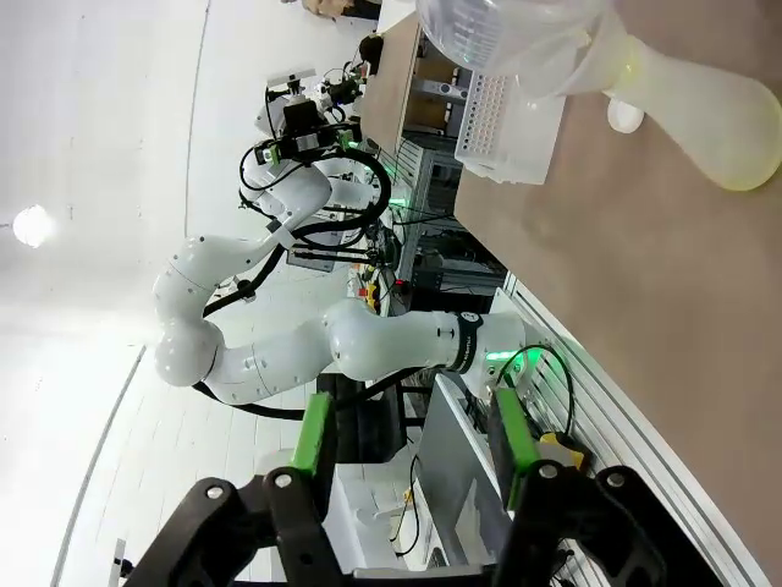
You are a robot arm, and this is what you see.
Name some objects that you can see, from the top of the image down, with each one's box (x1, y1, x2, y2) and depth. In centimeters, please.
1. white plastic basket: [455, 72, 565, 185]; 73.5 cm
2. white oval object: [607, 98, 645, 133]; 43.2 cm
3. black office chair: [316, 374, 431, 463]; 269.0 cm
4. gray monitor: [417, 375, 511, 565]; 99.5 cm

